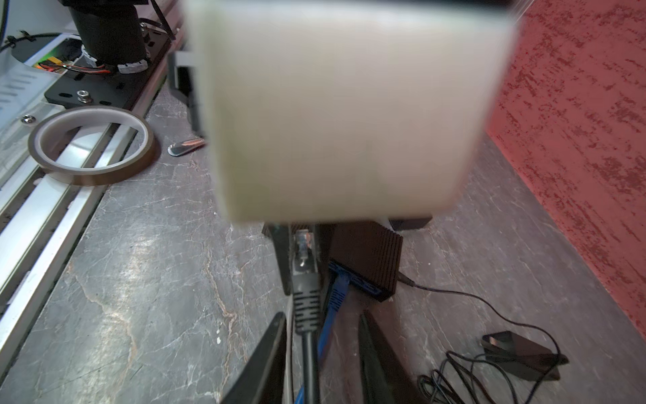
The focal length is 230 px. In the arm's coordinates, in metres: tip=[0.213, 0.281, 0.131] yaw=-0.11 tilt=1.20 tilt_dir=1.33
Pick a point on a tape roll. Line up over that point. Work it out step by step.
Tape roll: at (72, 118)
Going straight down, the gripper lands at: (316, 325)
Error right in the picture ~ -0.231 m
Error up in the picture ~ 0.190 m
Picture right, in the arm's axes = (cos(yaw), sin(yaw)) = (cos(-0.11), sin(-0.11)) = (0.994, -0.110)
Picture up, in the arm's axes = (-sin(yaw), cos(yaw)) = (0.110, 0.994)
Move = error right * picture right + error up * picture up = -0.231 * (0.994, -0.110) + 0.190 * (0.110, 0.994) = (-0.209, 0.214) m
New position = tip + move = (0.213, 0.281) + (-0.209, 0.214) = (0.004, 0.495) m
Length of the move = sqrt((-0.209)**2 + 0.214**2) = 0.299 m
Lined up already (within 0.02 m)? 0.299 >= 0.02, so no
